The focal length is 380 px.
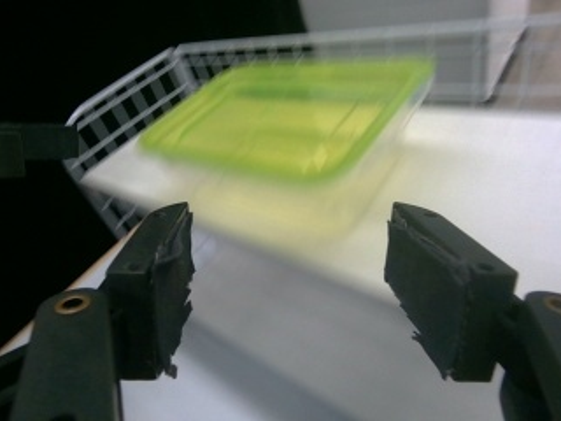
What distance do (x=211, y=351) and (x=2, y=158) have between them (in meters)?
0.27

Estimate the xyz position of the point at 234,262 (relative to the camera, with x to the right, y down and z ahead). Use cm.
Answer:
(-5.8, 6.4, 47.1)

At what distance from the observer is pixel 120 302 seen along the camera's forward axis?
0.07 meters

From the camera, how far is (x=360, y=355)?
1.117 feet

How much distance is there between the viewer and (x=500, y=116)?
258 millimetres

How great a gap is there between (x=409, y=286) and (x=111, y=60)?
0.88 meters

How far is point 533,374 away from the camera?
6.6 cm

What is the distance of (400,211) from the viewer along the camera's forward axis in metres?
0.10

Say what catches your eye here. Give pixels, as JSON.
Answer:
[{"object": "lid", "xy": [290, 109]}]

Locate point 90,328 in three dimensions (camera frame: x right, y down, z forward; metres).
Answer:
(-0.031, 0.019, 0.059)

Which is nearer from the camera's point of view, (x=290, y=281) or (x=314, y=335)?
(x=314, y=335)

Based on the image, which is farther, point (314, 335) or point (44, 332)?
point (314, 335)

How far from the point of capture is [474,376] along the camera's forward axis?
77 millimetres

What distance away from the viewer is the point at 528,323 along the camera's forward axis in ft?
0.22

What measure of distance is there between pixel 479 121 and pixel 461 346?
0.739ft

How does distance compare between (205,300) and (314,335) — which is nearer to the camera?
(314,335)

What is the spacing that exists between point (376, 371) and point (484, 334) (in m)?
0.28

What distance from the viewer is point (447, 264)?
0.08 meters
